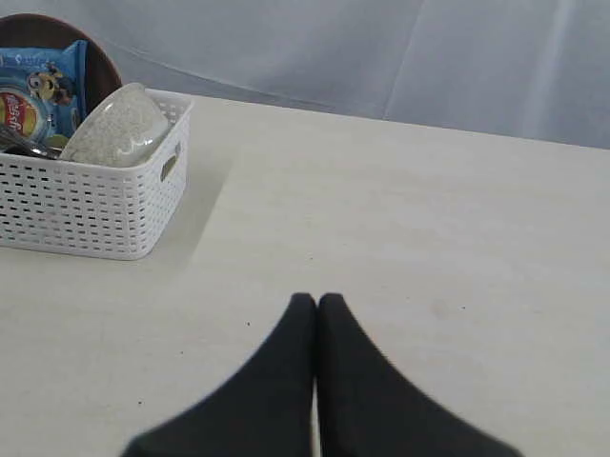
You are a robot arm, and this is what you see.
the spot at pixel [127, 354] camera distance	30.4cm.
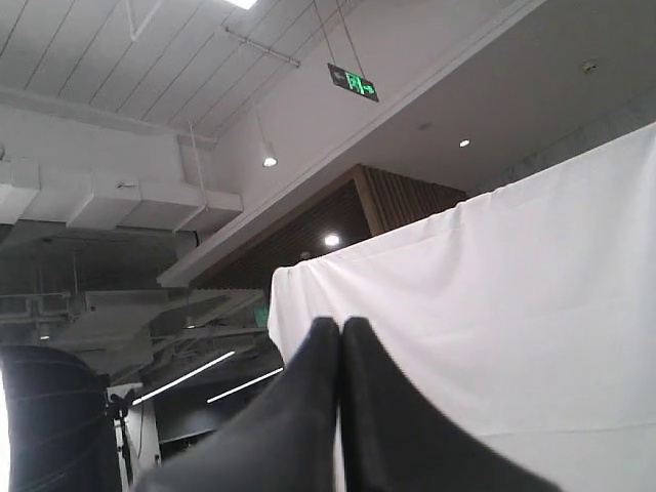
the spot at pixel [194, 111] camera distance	436.2cm.
